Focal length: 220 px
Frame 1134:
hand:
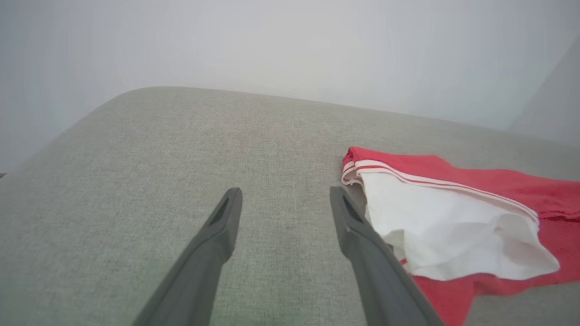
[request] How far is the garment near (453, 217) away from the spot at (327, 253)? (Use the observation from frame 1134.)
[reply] 0.111 m
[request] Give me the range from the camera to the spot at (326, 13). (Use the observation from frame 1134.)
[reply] 0.480 m
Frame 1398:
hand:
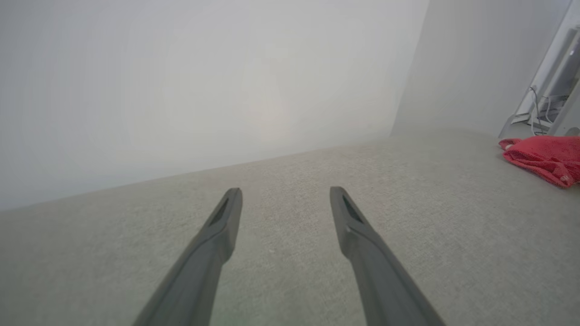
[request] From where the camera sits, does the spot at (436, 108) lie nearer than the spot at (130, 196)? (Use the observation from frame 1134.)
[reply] no
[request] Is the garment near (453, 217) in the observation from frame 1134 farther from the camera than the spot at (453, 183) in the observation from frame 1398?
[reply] no
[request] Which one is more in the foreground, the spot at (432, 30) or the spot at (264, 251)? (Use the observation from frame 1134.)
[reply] the spot at (264, 251)
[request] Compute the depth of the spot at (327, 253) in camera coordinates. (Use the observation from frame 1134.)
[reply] 0.181 m
